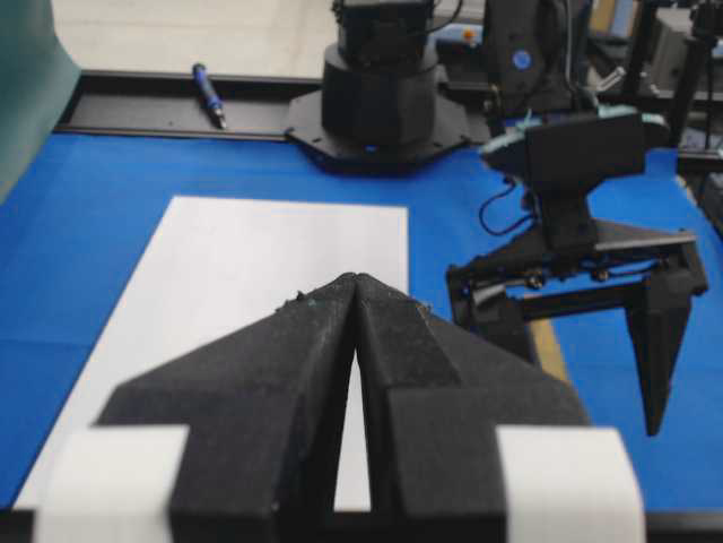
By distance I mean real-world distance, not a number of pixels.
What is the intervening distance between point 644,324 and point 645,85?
0.673 meters

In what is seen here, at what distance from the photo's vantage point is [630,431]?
0.098 meters

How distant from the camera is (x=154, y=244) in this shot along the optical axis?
625mm

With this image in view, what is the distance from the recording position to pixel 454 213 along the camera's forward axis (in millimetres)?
686

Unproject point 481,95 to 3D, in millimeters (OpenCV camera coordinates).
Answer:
(166, -215, 901)

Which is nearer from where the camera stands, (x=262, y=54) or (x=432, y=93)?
(x=432, y=93)

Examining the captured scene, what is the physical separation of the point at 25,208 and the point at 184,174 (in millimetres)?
153

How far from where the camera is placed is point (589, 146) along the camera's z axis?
355mm

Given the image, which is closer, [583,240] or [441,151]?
[583,240]

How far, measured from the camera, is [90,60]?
2.919m

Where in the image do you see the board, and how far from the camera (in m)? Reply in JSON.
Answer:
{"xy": [282, 261], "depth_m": 0.608}

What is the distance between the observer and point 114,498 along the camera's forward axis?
0.052 m

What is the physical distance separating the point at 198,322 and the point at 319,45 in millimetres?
3106

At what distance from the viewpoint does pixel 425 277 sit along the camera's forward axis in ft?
1.976

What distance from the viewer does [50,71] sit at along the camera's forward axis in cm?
82.9

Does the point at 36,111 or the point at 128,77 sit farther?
the point at 128,77

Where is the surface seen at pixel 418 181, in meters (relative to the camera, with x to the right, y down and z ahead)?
(0.070, -0.087, 0.731)

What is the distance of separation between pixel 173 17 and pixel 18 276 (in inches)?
121.29
